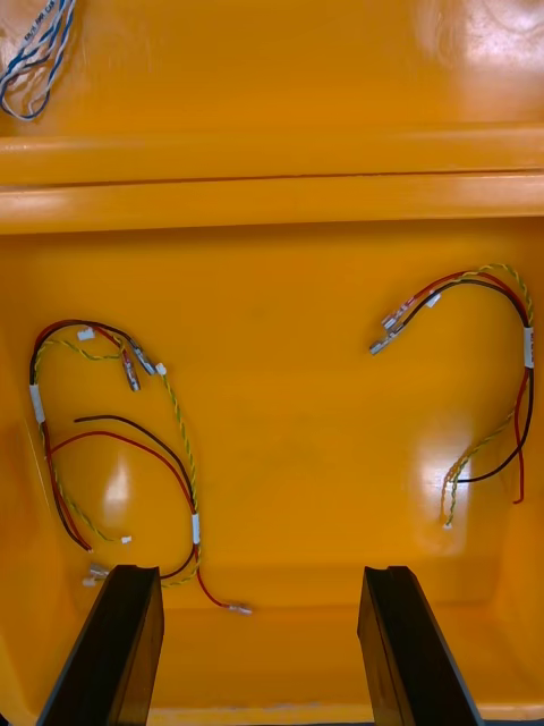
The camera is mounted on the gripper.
Depth-wise, the yellow bin seen at (282, 192) or the point at (381, 368): which comes first?
Answer:
The yellow bin seen at (282, 192), I think.
Depth-wise, the point at (203, 556) or the point at (524, 106): which comes first?
Answer:
The point at (524, 106), I think.
Depth-wise, the point at (520, 520) or the point at (317, 208): which comes first?
Answer:
The point at (317, 208), I think.
